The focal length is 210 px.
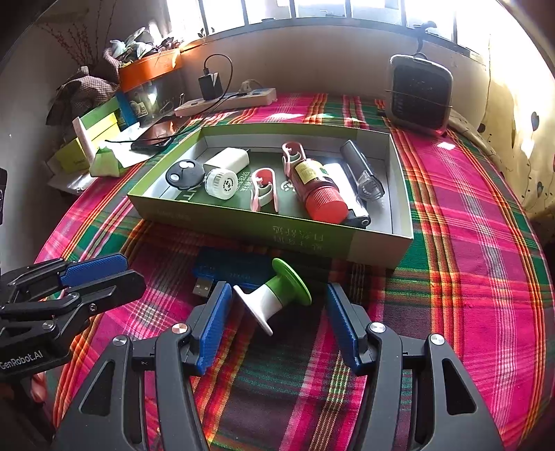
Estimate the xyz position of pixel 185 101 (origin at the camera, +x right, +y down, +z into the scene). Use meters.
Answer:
(-0.318, -0.458, 0.596)

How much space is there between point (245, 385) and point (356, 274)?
3.90 inches

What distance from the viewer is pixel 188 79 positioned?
1.753ft

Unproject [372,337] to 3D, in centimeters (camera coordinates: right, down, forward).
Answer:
(3.8, 4.1, 7.0)

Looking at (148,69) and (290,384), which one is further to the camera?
(148,69)

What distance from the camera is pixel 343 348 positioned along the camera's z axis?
0.078m

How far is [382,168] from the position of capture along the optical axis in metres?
0.203

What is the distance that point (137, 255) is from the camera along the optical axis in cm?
16.6

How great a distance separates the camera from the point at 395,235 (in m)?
0.108

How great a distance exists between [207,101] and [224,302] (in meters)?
0.487

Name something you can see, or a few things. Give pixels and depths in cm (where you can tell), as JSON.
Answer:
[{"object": "plaid cloth", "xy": [467, 277]}, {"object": "red bottle", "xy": [320, 194], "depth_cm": 14.3}, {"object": "green-and-white spool", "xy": [274, 294], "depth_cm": 10.8}, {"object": "black fob", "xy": [184, 173], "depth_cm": 20.7}, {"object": "blue USB stick", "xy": [235, 270], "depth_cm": 13.1}, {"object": "white charger", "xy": [228, 159], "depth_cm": 20.7}]

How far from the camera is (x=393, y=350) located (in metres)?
0.060

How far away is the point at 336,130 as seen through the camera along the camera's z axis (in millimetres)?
207

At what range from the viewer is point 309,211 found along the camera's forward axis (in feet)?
0.493

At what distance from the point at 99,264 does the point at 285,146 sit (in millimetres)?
210

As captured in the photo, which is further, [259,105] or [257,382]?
[259,105]

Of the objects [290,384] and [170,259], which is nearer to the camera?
[290,384]

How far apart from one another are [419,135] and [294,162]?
24.8cm
